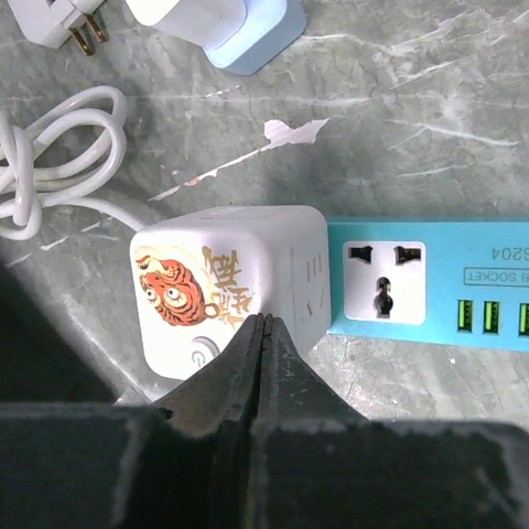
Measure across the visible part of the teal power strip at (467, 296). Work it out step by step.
Physical size ≈ 4.8 cm
Edge pixels: (467, 345), (468, 221)
Size in pixels = √((468 - 467)² + (345 - 221)²) = 124 px
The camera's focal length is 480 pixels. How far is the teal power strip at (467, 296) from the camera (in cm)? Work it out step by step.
Depth = focal length × physical size / size in pixels = 480 × 4.8 / 124 = 18.6 cm
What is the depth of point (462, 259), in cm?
18.1
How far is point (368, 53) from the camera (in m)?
0.211
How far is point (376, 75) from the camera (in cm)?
21.1
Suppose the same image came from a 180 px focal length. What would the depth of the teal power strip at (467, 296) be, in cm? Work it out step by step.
Depth = focal length × physical size / size in pixels = 180 × 4.8 / 124 = 7.0 cm
